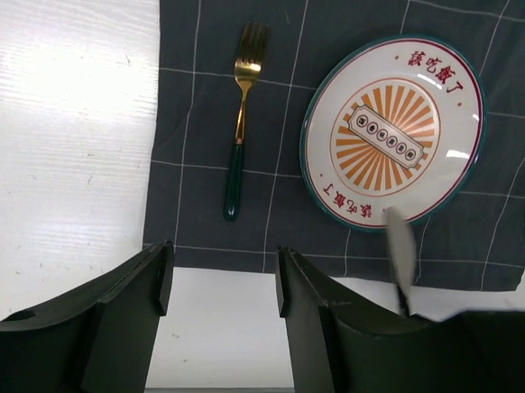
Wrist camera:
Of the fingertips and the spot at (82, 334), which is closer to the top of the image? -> The fingertips.
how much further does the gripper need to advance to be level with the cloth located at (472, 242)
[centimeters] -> 16.9
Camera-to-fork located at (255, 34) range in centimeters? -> 31.3
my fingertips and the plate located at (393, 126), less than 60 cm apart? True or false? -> True.
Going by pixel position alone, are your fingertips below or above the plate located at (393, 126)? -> Below.
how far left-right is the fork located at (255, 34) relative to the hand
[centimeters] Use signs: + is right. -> +2.1
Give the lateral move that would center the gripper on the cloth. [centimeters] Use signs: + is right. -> +29.7
